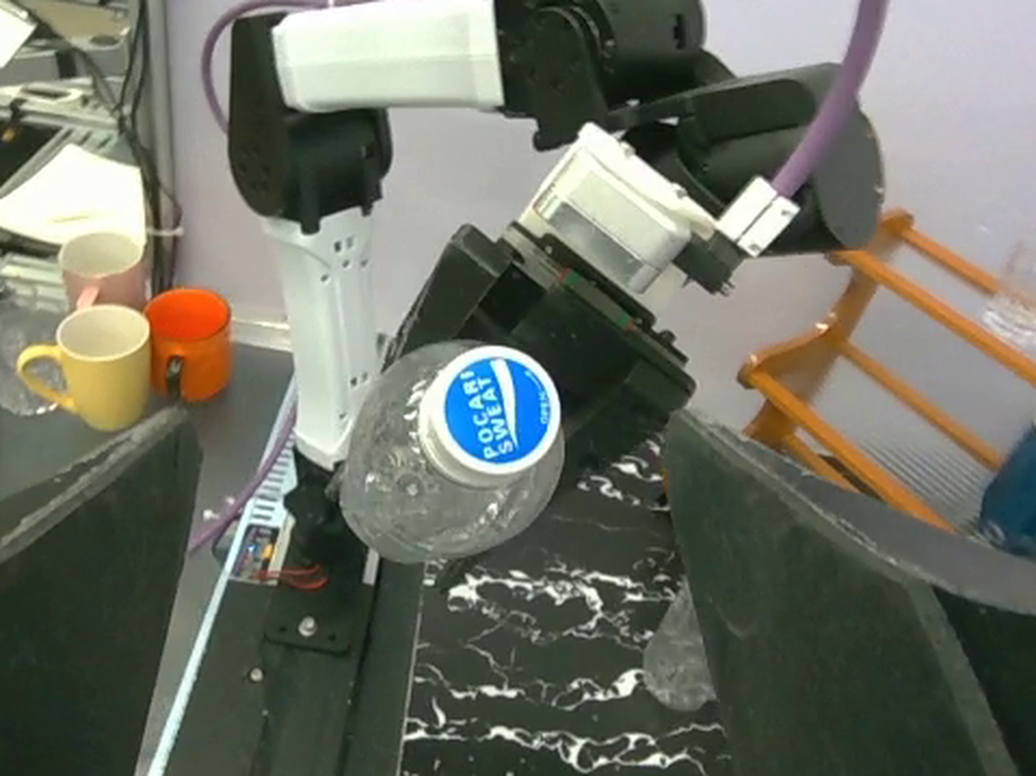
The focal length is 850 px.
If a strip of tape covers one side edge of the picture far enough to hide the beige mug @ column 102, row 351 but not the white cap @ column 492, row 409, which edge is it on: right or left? left
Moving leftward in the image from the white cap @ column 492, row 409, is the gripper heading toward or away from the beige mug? toward
